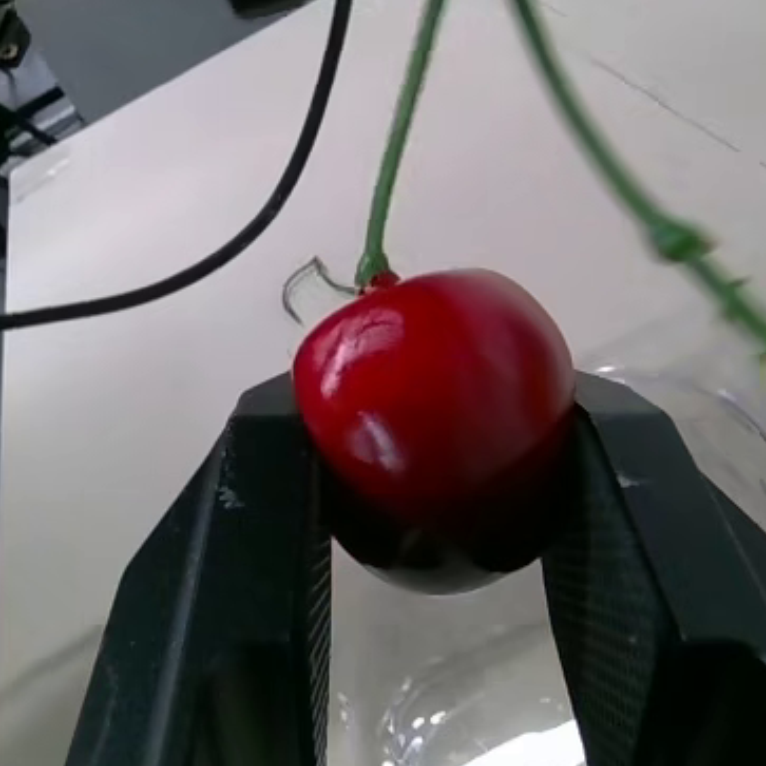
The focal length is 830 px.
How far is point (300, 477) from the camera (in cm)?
6.9
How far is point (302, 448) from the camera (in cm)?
7.3
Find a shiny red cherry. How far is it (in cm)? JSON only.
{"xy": [433, 395], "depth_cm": 7.2}
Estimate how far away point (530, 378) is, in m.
0.074
